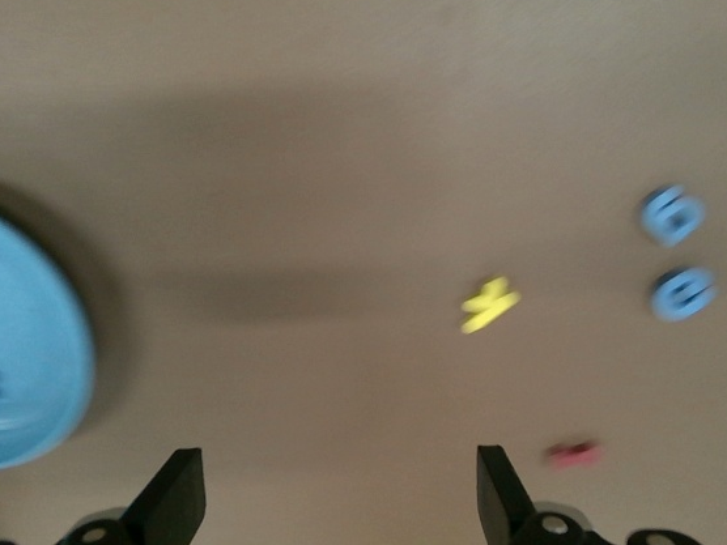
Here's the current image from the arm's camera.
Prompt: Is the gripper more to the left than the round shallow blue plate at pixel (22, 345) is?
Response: no

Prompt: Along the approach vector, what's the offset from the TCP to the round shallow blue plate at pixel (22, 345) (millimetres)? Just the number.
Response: 166

